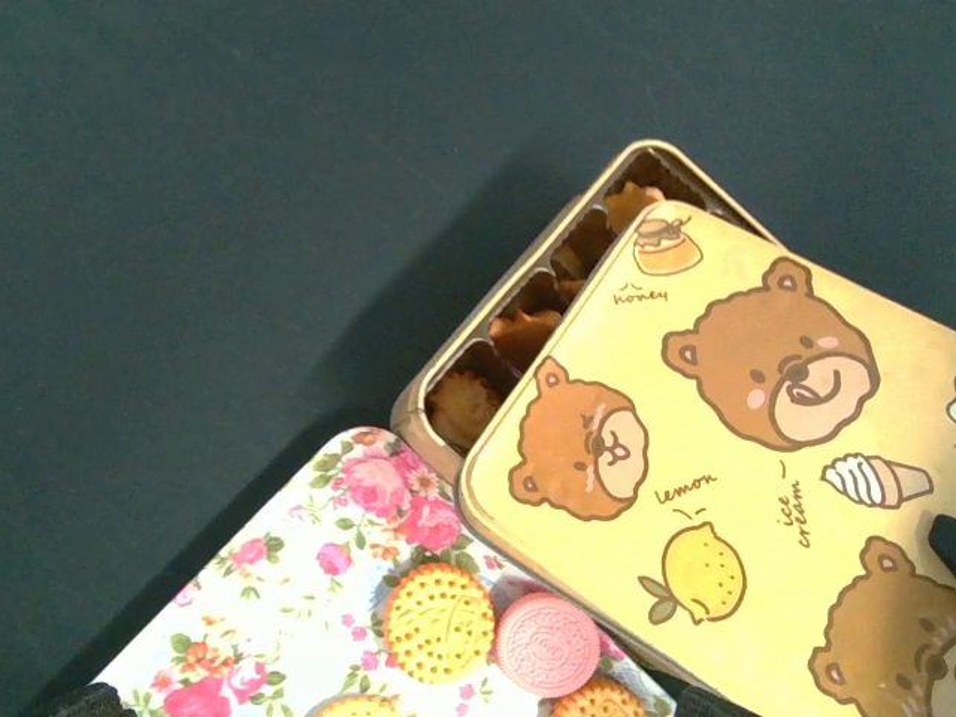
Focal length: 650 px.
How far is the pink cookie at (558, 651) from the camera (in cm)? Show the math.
Physical size ≈ 4.6 cm
Edge pixels: (499, 622), (595, 670)
Size in the image = √((595 - 499)² + (670 - 622)²) = 107 px
Distance = focal length × physical size / size in the image = 650 × 4.6 / 107 = 27.9 cm
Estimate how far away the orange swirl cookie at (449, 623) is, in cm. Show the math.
Physical size ≈ 4.6 cm
Edge pixels: (386, 623), (493, 623)
Size in the image = 493 - 386 = 107 px
Distance = focal length × physical size / size in the image = 650 × 4.6 / 107 = 27.9 cm
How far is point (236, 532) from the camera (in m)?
0.279
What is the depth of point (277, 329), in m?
0.302
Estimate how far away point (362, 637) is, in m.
0.275
